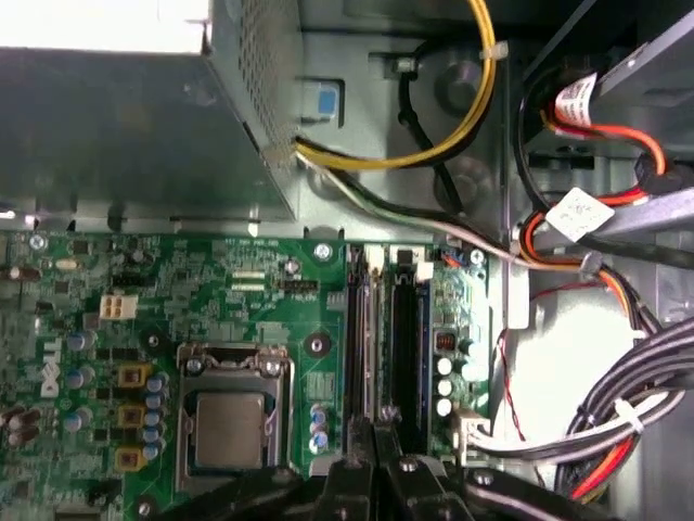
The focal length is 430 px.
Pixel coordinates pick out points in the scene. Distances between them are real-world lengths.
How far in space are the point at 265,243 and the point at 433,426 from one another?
112mm

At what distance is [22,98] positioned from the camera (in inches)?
3.07

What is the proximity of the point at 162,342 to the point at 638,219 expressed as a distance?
7.49 inches

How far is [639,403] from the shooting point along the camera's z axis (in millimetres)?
149

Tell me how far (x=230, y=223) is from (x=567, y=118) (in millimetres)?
149

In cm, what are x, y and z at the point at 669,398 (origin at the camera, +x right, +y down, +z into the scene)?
(11.1, 4.5, 14.6)

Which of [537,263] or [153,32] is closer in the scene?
[153,32]

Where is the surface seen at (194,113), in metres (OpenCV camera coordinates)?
(-0.029, -0.030, 0.083)

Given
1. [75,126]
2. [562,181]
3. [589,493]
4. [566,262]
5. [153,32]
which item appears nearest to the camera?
[153,32]

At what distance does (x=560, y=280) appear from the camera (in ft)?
0.714

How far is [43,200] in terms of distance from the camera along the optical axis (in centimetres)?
17.2

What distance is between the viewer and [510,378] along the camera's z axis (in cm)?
21.4

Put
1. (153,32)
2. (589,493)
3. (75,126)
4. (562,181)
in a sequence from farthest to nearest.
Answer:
(562,181) > (589,493) > (75,126) > (153,32)

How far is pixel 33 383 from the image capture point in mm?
195

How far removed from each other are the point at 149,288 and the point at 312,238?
0.263ft

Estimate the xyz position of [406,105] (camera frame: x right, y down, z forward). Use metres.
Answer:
(0.031, -0.081, 0.217)

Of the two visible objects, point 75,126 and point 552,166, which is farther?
point 552,166

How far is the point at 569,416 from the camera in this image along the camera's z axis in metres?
0.215

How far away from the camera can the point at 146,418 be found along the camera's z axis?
18.7 centimetres

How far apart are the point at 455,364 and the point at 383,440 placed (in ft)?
0.286

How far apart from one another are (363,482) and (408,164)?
4.76 inches

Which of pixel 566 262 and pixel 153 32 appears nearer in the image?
pixel 153 32

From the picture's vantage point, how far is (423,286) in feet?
0.603
